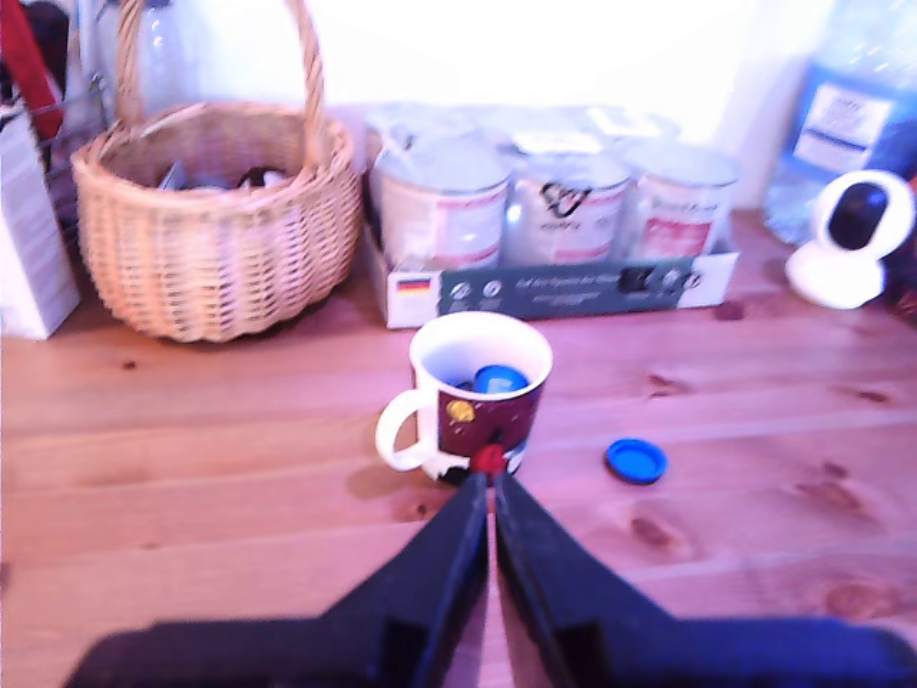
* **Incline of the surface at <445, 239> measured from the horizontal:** 88°
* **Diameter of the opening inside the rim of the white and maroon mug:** 7.6 cm
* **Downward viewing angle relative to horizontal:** 36°
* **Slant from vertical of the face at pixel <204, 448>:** 90°
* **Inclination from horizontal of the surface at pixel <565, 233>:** 89°
